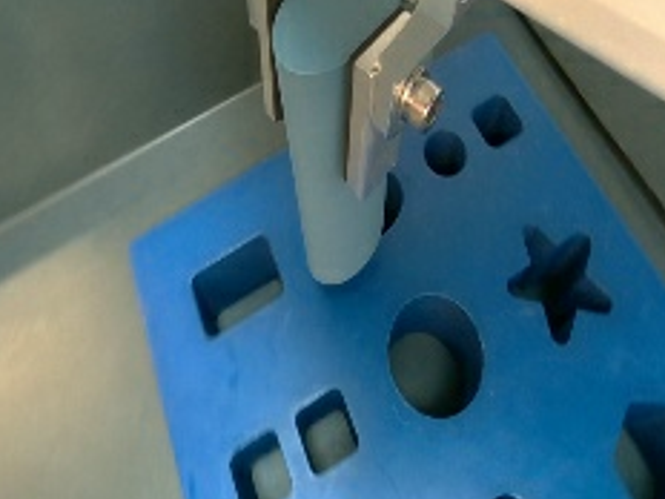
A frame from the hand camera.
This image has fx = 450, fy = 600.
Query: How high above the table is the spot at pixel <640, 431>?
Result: Relative to the table, the height of the spot at pixel <640, 431> is 0.9 inches.
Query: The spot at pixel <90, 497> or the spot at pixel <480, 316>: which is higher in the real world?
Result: The one that's higher is the spot at pixel <480, 316>.
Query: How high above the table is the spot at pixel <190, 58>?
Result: The spot at pixel <190, 58> is 1.4 inches above the table.
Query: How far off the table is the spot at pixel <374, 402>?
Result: Relative to the table, the height of the spot at pixel <374, 402> is 1.9 inches.
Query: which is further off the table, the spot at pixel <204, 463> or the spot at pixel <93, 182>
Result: The one that's higher is the spot at pixel <204, 463>.
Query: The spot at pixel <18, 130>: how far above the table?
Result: The spot at pixel <18, 130> is 1.9 inches above the table.
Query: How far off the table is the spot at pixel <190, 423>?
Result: The spot at pixel <190, 423> is 1.9 inches above the table.
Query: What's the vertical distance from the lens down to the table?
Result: The lens's height over the table is 10.1 inches.
